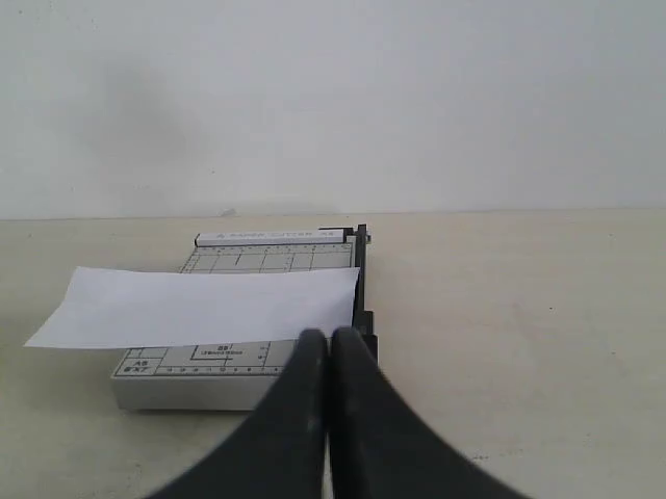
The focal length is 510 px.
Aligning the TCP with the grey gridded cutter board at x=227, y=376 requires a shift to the left.
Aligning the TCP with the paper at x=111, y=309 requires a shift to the left.
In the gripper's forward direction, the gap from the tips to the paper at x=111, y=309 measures 0.294 m.
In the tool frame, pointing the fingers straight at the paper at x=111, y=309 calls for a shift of 0.186 m left and 0.150 m down.
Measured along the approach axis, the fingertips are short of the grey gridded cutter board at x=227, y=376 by 0.207 m.
